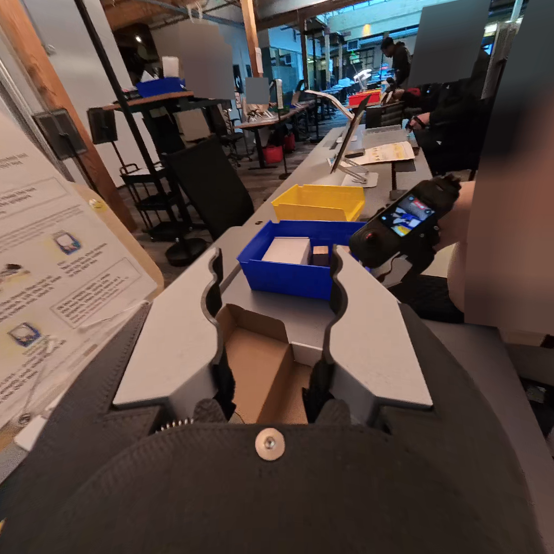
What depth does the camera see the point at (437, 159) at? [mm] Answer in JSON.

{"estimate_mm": 1837}

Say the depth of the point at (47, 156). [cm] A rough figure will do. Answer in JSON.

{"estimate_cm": 360}

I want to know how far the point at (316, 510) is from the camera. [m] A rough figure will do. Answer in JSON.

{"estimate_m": 0.04}

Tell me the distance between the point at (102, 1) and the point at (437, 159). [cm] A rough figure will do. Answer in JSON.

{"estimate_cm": 694}

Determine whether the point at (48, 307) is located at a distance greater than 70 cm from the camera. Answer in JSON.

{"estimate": false}

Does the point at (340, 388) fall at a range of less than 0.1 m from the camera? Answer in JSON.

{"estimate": true}

